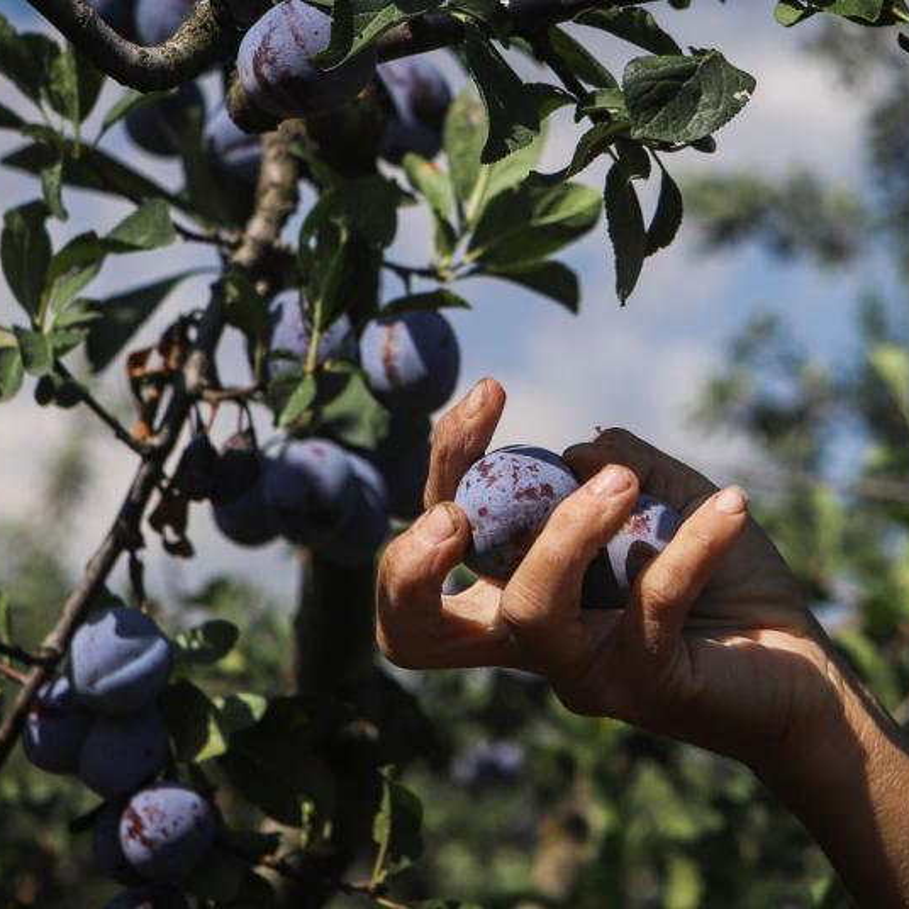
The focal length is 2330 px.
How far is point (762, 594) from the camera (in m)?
0.684
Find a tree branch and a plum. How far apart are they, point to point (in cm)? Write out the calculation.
Tree branch: pixel (139, 489), depth ≈ 75.6 cm
Plum: pixel (511, 504), depth ≈ 62.1 cm
Difference in the image plane ≈ 12.1 cm
Depth difference = 75.6 - 62.1 = 13.5 cm
Distance = √(difference in the image plane² + depth difference²) = √(12.1² + 13.5²) = 18.1 cm
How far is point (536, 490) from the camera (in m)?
0.625
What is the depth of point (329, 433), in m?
0.827
